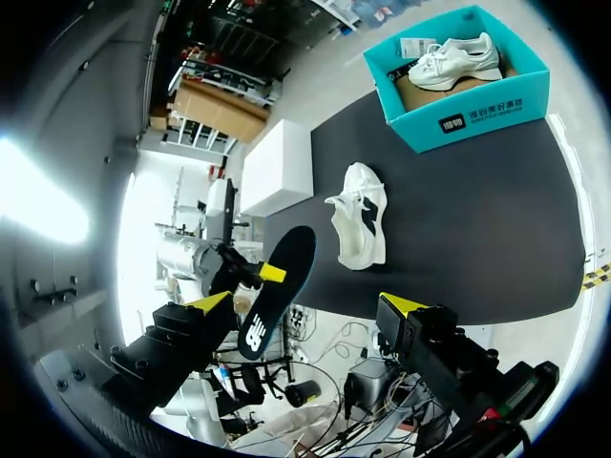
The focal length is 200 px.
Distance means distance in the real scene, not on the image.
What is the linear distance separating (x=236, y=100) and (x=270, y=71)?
1.317m

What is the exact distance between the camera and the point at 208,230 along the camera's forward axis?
215.9 centimetres

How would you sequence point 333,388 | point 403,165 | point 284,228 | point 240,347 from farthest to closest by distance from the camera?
point 333,388, point 284,228, point 403,165, point 240,347

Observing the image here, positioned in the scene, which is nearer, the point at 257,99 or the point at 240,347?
the point at 240,347

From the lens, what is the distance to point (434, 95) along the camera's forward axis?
0.376 m

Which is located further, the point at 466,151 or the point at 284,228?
the point at 284,228

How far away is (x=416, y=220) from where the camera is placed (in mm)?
427

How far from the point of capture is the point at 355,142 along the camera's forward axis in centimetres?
60.2

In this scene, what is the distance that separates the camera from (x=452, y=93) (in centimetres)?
33.5

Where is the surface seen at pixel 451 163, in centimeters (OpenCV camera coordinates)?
(33.1, -14.1, 36.2)

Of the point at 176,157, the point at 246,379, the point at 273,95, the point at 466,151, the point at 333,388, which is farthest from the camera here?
the point at 176,157

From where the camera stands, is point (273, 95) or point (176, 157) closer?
point (273, 95)

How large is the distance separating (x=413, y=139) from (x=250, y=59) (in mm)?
4597

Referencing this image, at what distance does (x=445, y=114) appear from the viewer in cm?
27.2

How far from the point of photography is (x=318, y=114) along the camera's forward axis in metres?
2.104

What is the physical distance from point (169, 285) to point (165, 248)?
3.805 ft

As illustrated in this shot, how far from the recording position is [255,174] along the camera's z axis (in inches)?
33.16

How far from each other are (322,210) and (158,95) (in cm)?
516.4

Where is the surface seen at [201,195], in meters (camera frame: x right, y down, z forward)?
(-2.568, -0.736, 4.438)

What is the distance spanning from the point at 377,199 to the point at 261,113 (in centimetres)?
345.5

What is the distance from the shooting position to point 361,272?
53.9 cm

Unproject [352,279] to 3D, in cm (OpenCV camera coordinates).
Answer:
(13.2, 15.5, 55.8)

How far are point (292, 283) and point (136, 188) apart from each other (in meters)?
5.103
